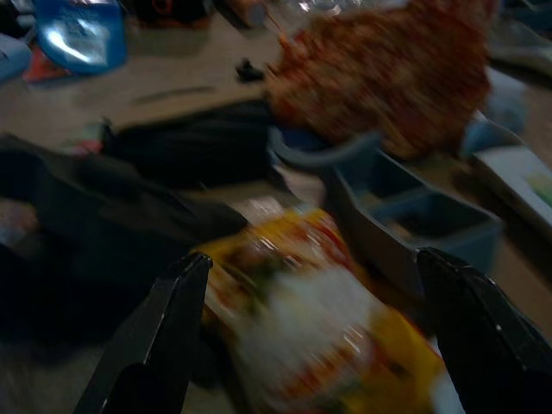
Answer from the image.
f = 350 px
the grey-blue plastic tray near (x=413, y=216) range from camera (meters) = 0.186
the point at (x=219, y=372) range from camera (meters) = 0.134
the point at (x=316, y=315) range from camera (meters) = 0.116
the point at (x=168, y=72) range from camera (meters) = 0.315
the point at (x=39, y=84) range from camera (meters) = 0.303
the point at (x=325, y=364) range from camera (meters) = 0.109
